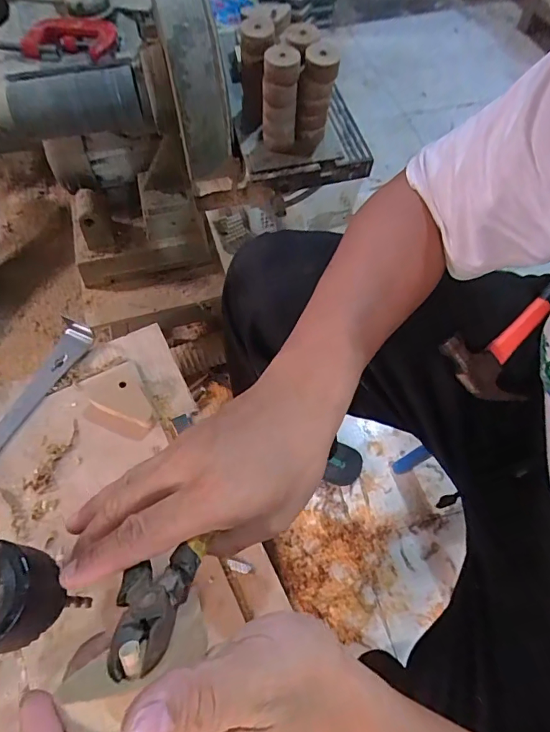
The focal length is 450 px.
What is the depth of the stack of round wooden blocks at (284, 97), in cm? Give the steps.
Opposite edges: (283, 43), (276, 151)
Physical size ≈ 12.5 cm
Size in the image = √((283 − 276)² + (151 − 43)²) = 108 px
Distance = focal length × physical size ÷ size in the image = 450 × 12.5 ÷ 108 = 52.1 cm
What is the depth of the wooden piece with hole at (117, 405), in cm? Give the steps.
Opposite edges: (109, 369), (140, 440)
Physical size ≈ 7.6 cm
Size in the image = √((140 − 109)² + (440 − 369)²) = 77 px
Distance = focal length × physical size ÷ size in the image = 450 × 7.6 ÷ 77 = 44.4 cm
